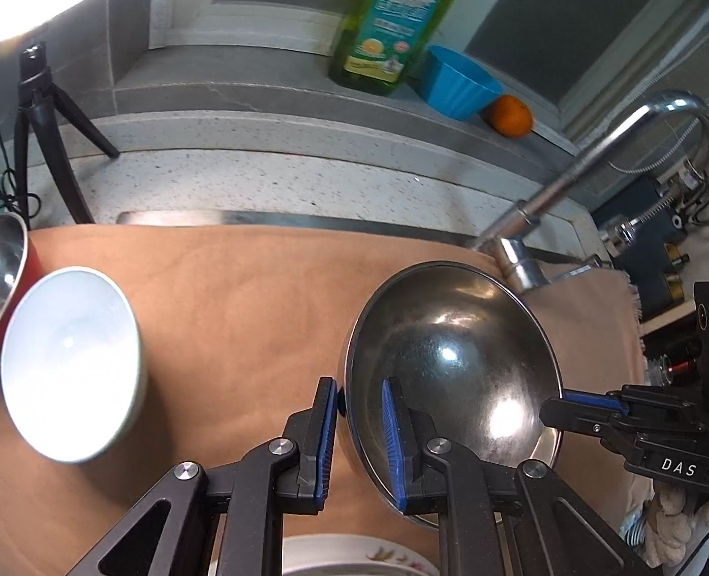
the surface at 276,76 to the surface at 528,289 straight line ... 35.0 centimetres
the surface at 409,505 distance from lens ... 6.0 centimetres
spatial distance the surface at 321,81 to the surface at 201,67 ... 14.0 centimetres
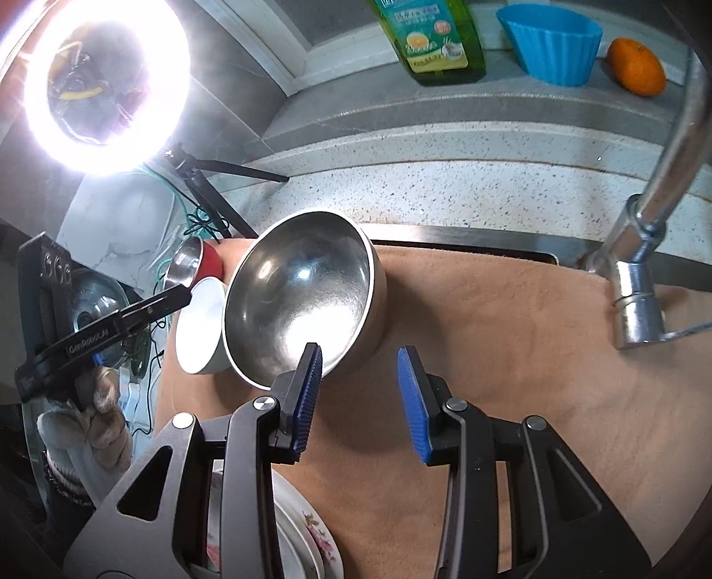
the surface at 560,123 to the surface at 144,173 straight line ... 76.6 centimetres
the surface at 560,123 distance from lens ... 18.0 centimetres
spatial distance the surface at 391,404 to the surface at 423,424 ... 13.5 centimetres
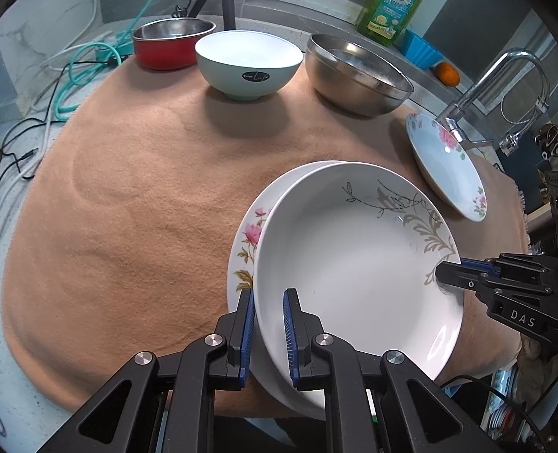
the surface at 235,69 to the surface at 401,162 straight line ... 21.4 centimetres
the surface at 433,370 distance from lens ... 12.5 centimetres
spatial distance the surface at 339,280 to the surface at 433,370 ... 11.3 centimetres
